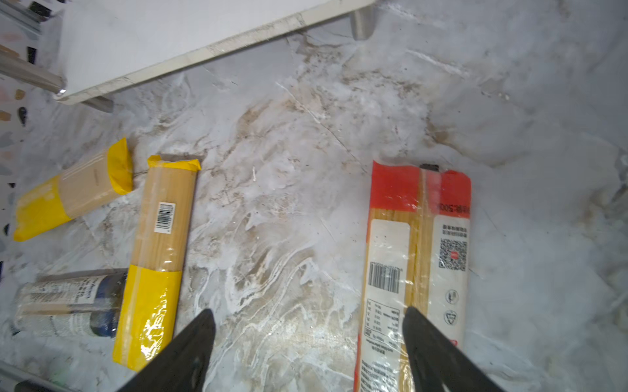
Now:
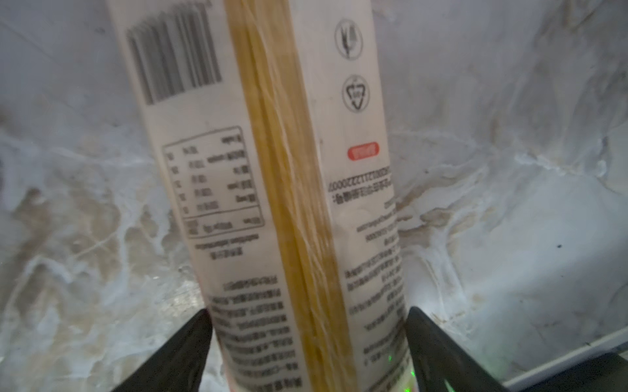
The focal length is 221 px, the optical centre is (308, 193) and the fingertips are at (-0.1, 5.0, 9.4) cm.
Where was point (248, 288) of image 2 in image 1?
[381, 368]
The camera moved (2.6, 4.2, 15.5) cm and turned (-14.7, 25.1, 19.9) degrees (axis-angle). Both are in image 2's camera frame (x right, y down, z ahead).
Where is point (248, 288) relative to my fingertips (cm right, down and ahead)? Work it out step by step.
In image 1: (381, 368)
Lens distortion: small, but non-square pixels can throw off triangulation
Depth: about 7.3 cm
Right of the camera = (x - centre x) * depth / focal length = (248 - 308) * 7.3 / 221 = -2.0 cm
Down from the camera = (y - centre y) * depth / focal length = (288 - 193) * 7.3 / 221 = 3.1 cm
From the fingertips = (right, down, depth) - fingertips = (-2.0, 3.1, 7.3) - (-0.1, 5.0, 9.4) = (-1.9, -1.9, -2.1) cm
Is that point where the fingertips would close? no
